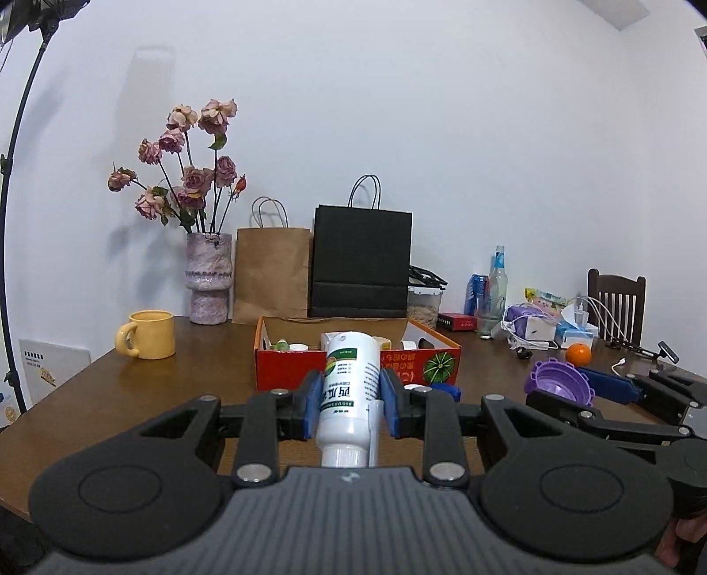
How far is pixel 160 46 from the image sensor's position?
2.423 feet

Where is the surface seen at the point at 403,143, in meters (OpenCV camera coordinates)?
(0.156, -0.462, 0.922)

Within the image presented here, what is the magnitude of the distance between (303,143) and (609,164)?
51.30 inches

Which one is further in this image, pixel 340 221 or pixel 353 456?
pixel 340 221

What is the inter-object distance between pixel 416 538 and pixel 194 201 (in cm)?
78.6

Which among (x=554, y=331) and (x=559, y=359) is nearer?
(x=559, y=359)

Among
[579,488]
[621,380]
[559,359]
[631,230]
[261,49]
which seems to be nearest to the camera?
[579,488]

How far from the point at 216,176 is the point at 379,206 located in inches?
18.48

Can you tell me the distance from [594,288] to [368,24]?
1.242 m

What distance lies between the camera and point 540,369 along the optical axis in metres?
0.195

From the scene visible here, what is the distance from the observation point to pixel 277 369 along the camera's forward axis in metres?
0.446

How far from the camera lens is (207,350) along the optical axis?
618mm

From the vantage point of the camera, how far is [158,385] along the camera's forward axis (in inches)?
16.98

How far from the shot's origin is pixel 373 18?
83.6cm

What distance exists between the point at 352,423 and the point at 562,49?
5.639ft

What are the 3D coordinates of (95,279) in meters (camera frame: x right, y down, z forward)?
(-0.837, -0.049, 0.831)

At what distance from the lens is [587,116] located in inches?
39.51

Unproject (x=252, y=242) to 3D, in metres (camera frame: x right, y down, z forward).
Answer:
(-0.270, -0.142, 0.859)

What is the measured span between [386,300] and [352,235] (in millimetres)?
191

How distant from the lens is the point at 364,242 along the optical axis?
33.09 inches

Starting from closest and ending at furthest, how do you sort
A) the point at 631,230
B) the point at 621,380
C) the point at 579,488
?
the point at 579,488, the point at 621,380, the point at 631,230

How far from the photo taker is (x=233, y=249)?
883 mm

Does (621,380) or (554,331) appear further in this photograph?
(554,331)
